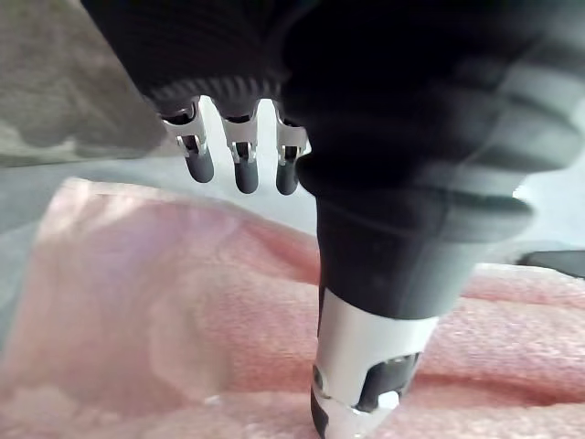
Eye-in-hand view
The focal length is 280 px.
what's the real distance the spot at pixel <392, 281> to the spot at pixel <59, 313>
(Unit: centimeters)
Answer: The 3D distance between the spot at pixel <392, 281> and the spot at pixel <59, 313> comes to 14.9 centimeters.
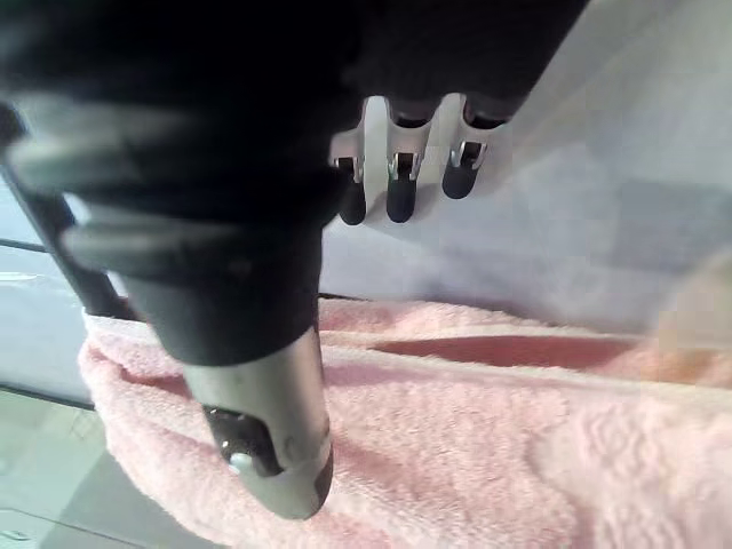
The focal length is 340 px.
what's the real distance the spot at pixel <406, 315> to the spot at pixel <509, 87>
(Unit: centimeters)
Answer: The 3D distance between the spot at pixel <406, 315> and the spot at pixel <509, 87> comes to 12.0 centimeters.
